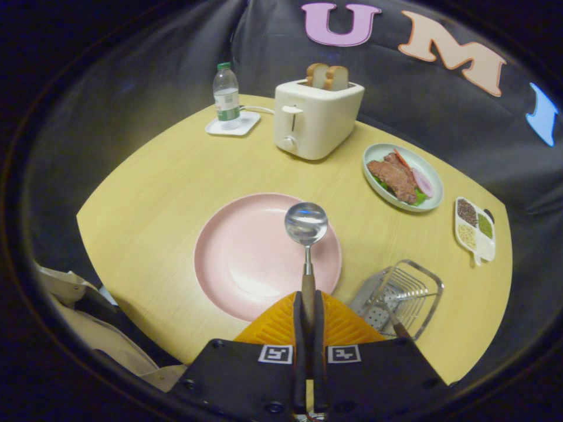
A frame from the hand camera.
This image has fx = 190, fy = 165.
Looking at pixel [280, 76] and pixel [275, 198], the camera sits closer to pixel [275, 198].
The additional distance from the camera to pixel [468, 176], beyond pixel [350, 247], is 13 centimetres.
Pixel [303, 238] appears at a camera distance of 20 centimetres.
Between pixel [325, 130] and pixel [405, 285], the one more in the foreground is pixel [405, 285].
